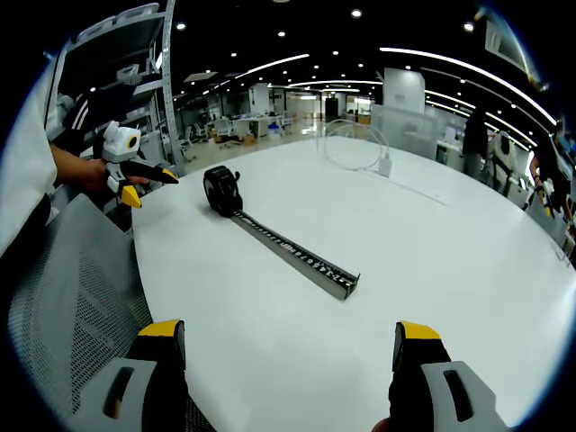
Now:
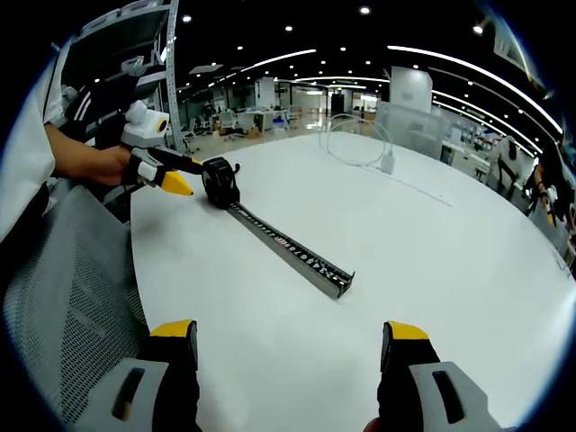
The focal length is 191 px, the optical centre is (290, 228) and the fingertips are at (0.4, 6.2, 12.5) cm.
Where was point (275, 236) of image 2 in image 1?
[281, 242]
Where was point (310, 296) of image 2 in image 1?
[314, 298]
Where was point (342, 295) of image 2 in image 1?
[348, 297]
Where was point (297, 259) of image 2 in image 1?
[303, 264]
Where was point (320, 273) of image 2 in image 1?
[327, 276]
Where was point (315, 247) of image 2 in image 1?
[319, 251]
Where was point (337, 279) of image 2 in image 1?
[343, 281]
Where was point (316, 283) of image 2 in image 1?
[323, 285]
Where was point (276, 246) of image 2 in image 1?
[282, 251]
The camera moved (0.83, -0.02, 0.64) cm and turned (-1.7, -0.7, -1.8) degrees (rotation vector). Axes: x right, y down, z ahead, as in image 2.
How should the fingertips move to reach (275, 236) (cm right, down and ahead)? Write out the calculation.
Match in image 1: (281, 242)
Lens distortion: small
With the camera's turn undone = (281, 242) rotated by (1.7, 0.7, 1.8) degrees = (283, 236)
Parallax in x = 283 − 275 = 8 px, too small to triangulate
Estimated depth ≈ 25.4 cm
Right of the camera = (x − centre x) × depth / focal length = (275 − 290) × 25.4 / 191 = -2.0 cm
Down from the camera = (y − centre y) × depth / focal length = (236 − 228) × 25.4 / 191 = 1.1 cm
Offset = (right, down, depth) − fingertips = (-2.0, 1.1, 25.4) − (0.4, 6.2, 12.5) = (-2.4, -5.1, 12.9) cm
Is that point where the fingertips would close? no
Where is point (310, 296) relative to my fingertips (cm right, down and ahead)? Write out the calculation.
Match in image 1: (314, 298)
Lens distortion: small
With the camera's turn undone = (314, 298) rotated by (1.7, 0.7, 1.8) degrees = (314, 292)
Parallax in x = 314 − 310 = 4 px, too small to triangulate
Estimated depth ≈ 18.7 cm
Right of the camera ≈ 2.0 cm
Down from the camera ≈ 7.0 cm
Offset = (right, down, depth) − fingertips = (2.0, 7.0, 18.7) − (0.4, 6.2, 12.5) = (1.6, 0.8, 6.2) cm
Is that point where the fingertips would close? no
